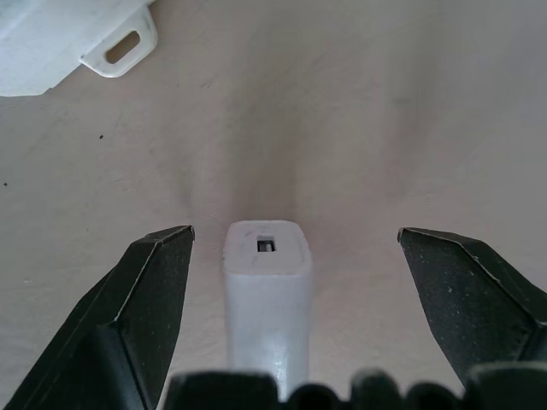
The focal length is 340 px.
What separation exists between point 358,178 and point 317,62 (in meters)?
0.042

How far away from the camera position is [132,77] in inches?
4.12

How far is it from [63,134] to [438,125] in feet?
0.417

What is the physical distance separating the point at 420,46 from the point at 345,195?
0.184 feet

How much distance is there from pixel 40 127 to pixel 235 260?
75 millimetres

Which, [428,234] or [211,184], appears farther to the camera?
[211,184]

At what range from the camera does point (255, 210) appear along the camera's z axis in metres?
0.120

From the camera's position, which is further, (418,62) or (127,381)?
(418,62)

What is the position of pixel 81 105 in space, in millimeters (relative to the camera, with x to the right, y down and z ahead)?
(-59, -31, 106)

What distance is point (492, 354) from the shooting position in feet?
0.218

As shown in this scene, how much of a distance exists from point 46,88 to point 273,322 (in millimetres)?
96

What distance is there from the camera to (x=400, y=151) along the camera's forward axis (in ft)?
0.396

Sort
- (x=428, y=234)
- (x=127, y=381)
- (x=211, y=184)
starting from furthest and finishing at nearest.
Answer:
(x=211, y=184) → (x=428, y=234) → (x=127, y=381)

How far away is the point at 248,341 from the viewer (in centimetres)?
9.0

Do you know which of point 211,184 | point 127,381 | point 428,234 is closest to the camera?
point 127,381

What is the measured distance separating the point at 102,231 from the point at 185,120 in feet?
0.159

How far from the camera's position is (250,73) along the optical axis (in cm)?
10.9

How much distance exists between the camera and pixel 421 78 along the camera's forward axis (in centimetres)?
11.6

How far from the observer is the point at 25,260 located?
0.115 m

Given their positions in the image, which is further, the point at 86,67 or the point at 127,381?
the point at 86,67

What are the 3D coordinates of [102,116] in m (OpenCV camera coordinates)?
(-0.053, -0.028, 0.106)

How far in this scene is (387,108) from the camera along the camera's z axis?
0.117m

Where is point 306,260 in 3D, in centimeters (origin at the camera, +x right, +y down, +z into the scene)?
(1.0, 1.5, 9.1)
